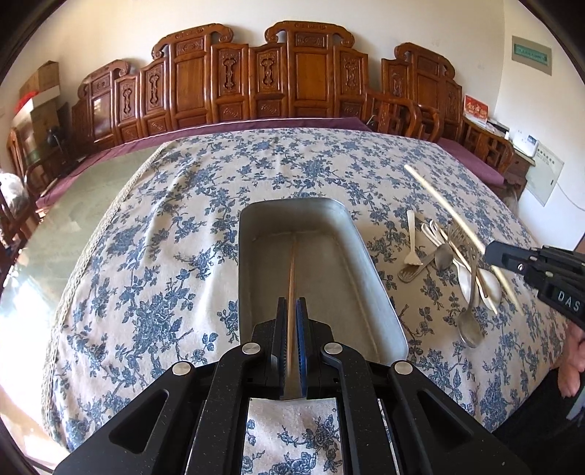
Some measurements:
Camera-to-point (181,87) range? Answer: Around 95.3 cm.
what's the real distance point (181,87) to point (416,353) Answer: Around 151.9 cm.
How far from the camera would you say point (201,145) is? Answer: Around 51.7 cm.
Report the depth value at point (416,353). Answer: Around 18.6 cm.
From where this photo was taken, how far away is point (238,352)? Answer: Around 7.4 cm.
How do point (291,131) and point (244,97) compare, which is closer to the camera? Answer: Point (291,131).
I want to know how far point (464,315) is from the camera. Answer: Around 20.5 cm.
